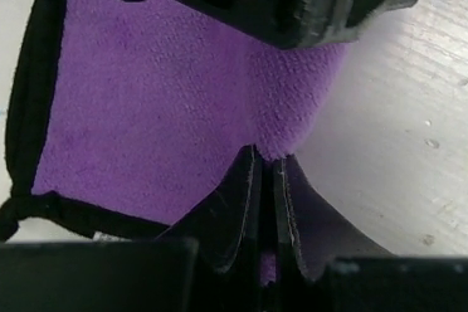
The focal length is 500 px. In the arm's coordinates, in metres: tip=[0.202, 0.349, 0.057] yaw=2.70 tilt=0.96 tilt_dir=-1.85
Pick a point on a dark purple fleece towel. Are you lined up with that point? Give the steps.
Dark purple fleece towel: at (164, 89)
Where the gripper would land if lowered straight down: (294, 153)
Offset right in the picture ≈ -0.045 m
Offset up in the picture ≈ 0.024 m
Picture right, in the arm's axes = (cos(yaw), sin(yaw)) = (cos(2.70), sin(2.70)) = (-0.904, 0.427)
Picture up, in the arm's axes = (-sin(yaw), cos(yaw)) = (-0.427, -0.904)
Move = offset right × picture right + offset up × picture up = -0.045 × (-0.904, 0.427) + 0.024 × (-0.427, -0.904) = (0.030, -0.041) m
New position = tip + move = (0.202, 0.349) + (0.030, -0.041) = (0.232, 0.308) m
Distance to move = √(0.030² + (-0.041)²) = 0.051 m
Lined up (within 0.02 m)? 0.051 ≥ 0.02, so no
